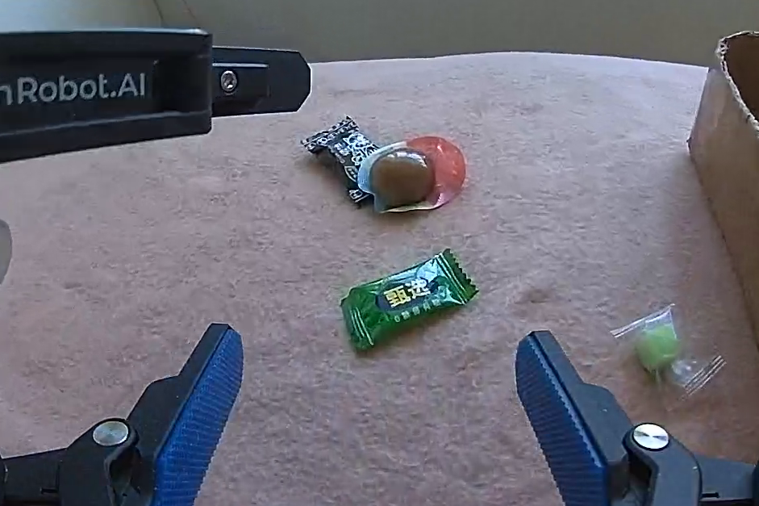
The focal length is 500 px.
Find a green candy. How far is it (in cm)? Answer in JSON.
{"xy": [390, 304], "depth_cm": 17.2}
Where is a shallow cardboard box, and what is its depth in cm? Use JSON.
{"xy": [757, 93], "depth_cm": 17.2}
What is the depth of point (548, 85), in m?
0.248
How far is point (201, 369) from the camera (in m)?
0.093
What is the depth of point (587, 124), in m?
0.222
